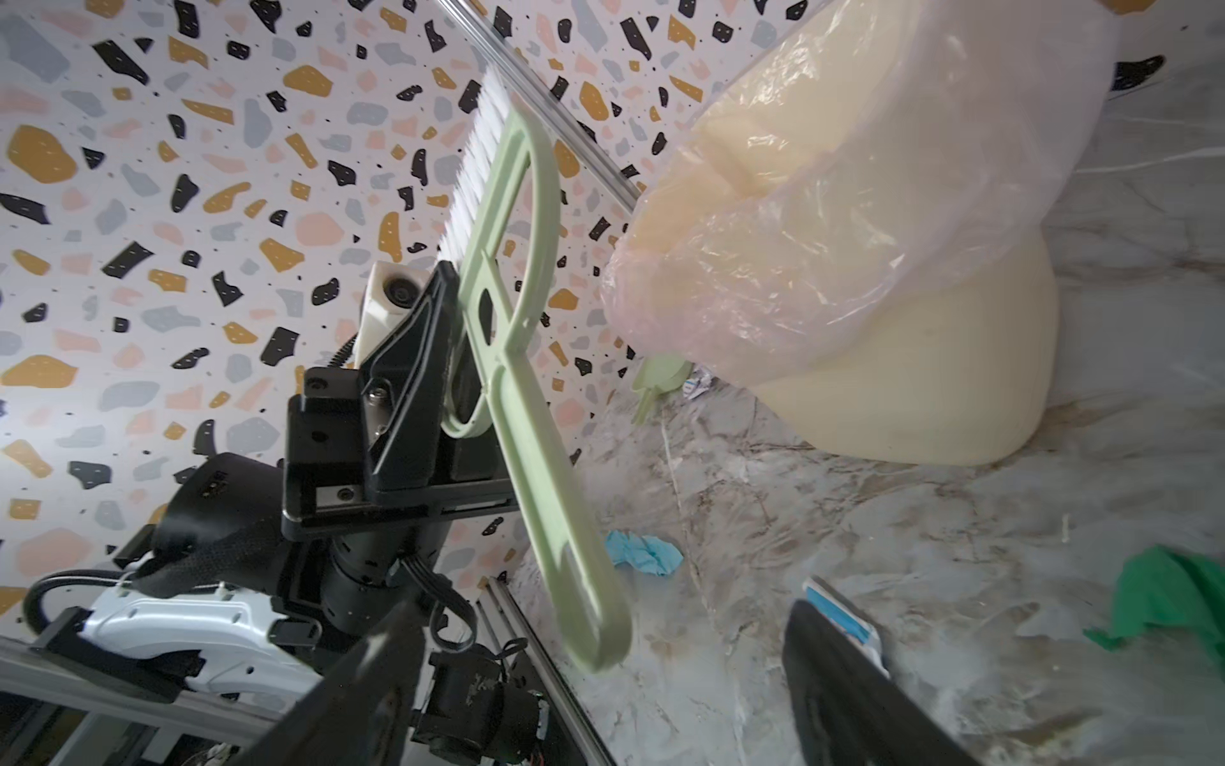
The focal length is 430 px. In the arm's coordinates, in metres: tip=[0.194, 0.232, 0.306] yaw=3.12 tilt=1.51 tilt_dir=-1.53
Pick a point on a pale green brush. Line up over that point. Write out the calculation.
Pale green brush: at (524, 410)
Where the gripper would land: (598, 625)
Offset right in the picture ≈ 0.007 m (measured in the arm's xy plane; from this camera angle, the point appears left of the landing spot)
Offset up in the picture ≈ 0.036 m
Picture right, in the arm's axes = (cos(yaw), sin(yaw)) = (cos(3.12), sin(3.12)) = (-1.000, 0.022)
Picture up, in the arm's axes = (-sin(yaw), cos(yaw)) = (-0.022, -1.000)
Move = offset right × picture right + offset up × picture up = 0.007 × (-1.000, 0.022) + 0.036 × (-0.022, -1.000) = (-0.008, -0.036) m
Target = tip + move = (0.194, 0.232) + (-0.008, -0.036) = (0.186, 0.196) m
Length of the move = √((-0.008)² + (-0.036)²) = 0.037 m
Lined up before the move (within 0.02 m)? 0.037 ≥ 0.02, so no
